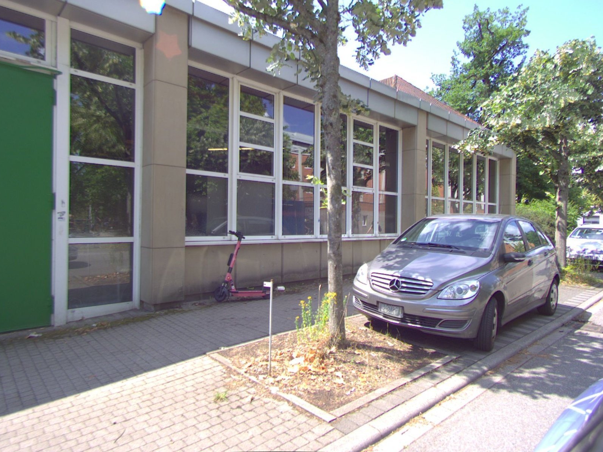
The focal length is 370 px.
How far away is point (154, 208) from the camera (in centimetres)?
556

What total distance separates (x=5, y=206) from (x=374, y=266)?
4.93m

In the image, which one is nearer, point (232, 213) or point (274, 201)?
point (232, 213)

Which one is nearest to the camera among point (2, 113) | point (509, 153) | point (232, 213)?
point (2, 113)

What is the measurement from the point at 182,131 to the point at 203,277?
8.03ft

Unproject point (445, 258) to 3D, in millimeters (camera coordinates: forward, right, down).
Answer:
(4761, 1774, 392)

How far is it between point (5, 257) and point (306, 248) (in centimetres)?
537

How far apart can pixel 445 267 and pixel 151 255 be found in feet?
13.4

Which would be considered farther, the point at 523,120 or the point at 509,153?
the point at 509,153

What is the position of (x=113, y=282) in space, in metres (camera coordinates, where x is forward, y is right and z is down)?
(5.64, -2.91, 0.84)

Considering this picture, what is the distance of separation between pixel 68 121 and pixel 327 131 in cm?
382

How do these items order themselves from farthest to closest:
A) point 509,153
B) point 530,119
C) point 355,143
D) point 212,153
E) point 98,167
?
point 212,153 > point 509,153 > point 355,143 > point 530,119 > point 98,167

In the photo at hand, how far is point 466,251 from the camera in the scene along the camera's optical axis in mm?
4898

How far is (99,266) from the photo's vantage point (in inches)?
220

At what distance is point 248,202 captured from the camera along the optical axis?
24.5ft

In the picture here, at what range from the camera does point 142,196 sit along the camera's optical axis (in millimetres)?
5860

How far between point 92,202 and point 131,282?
1.34m

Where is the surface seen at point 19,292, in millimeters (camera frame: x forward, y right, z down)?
(4769, -3746, 856)

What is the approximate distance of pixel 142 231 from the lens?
585cm

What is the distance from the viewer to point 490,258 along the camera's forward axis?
4.73 meters

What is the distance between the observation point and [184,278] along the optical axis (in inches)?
247

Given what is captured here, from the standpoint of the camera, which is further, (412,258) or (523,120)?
(523,120)

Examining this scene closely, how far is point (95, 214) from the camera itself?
5.43 meters
